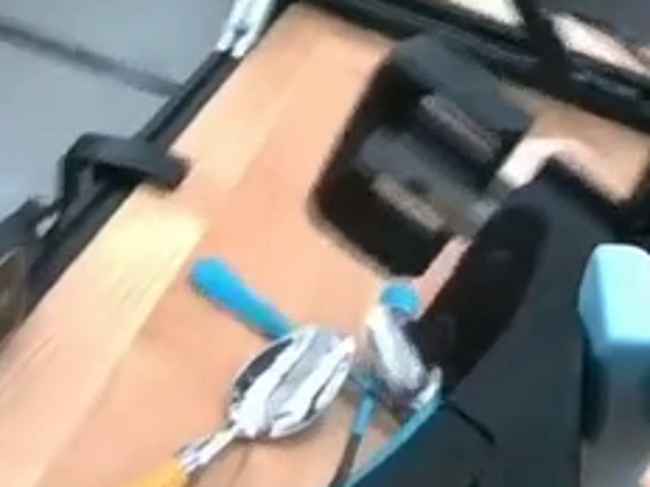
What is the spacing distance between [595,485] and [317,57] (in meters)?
0.597

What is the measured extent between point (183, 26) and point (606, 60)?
1.678 m

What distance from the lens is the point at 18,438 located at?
1.275 feet

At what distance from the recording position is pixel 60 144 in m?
1.852

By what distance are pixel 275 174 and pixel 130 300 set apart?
0.438 ft

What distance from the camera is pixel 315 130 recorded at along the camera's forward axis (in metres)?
0.600

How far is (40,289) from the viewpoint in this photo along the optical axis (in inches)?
17.73

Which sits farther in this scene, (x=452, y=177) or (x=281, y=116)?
(x=281, y=116)

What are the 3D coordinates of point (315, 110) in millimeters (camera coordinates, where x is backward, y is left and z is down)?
(-617, 5, -89)

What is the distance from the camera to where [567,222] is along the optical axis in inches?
7.03

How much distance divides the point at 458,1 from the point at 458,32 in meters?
0.063

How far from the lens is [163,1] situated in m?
2.363

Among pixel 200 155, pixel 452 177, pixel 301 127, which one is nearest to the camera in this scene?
pixel 452 177

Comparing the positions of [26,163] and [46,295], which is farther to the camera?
[26,163]

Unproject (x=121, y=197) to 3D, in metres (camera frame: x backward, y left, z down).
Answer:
(-0.509, 0.102, -0.025)

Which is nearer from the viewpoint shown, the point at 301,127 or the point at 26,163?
the point at 301,127

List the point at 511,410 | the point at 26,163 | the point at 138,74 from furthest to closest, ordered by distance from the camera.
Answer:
1. the point at 138,74
2. the point at 26,163
3. the point at 511,410

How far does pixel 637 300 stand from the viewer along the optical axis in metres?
0.094

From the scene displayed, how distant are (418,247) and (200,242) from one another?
0.289m

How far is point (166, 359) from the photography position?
433 mm

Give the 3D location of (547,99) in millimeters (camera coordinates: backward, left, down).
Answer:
(-712, -179, -116)

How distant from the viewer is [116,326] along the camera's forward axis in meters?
0.441

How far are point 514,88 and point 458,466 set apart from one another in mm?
680
